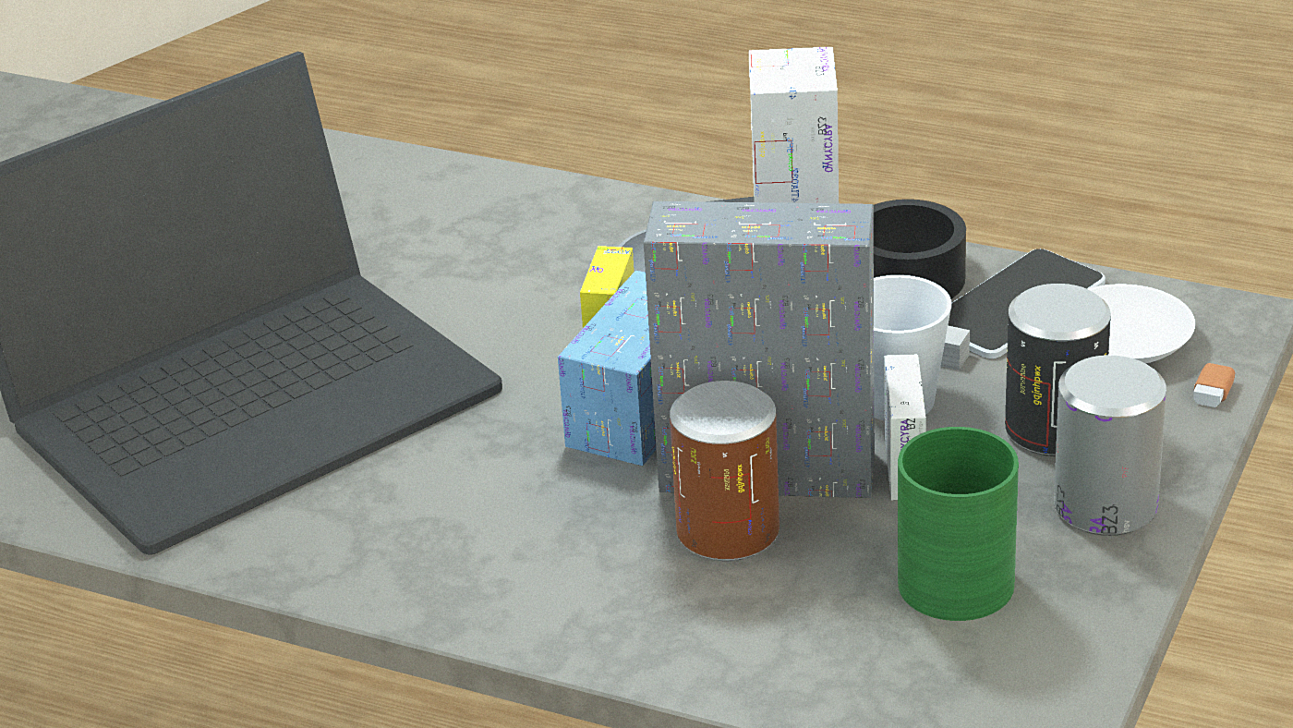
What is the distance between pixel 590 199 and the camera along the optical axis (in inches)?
89.94

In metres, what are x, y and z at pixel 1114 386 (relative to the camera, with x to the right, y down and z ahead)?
(0.325, 0.016, 1.811)

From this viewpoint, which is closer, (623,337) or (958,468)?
(958,468)

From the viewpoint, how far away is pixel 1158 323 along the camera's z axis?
2061 millimetres

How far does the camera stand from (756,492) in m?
1.819

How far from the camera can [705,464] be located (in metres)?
1.800

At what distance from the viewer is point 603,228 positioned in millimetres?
2241

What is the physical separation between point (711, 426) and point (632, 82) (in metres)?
2.710

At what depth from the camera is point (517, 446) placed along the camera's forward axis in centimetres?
197.9

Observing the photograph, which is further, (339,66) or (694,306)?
(339,66)

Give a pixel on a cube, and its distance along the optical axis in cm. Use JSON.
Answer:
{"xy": [956, 347], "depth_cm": 202.3}

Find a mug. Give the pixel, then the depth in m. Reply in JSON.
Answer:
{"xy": [957, 530], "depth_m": 1.738}

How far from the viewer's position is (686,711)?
1719 millimetres

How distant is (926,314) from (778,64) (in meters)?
0.225

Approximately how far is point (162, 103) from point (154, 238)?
0.107 meters

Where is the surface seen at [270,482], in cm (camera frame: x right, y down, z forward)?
(-28.0, 8.8, 193.7)

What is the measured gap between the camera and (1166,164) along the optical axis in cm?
412.7

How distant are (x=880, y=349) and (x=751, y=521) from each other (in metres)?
0.189

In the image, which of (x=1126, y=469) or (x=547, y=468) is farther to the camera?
(x=547, y=468)
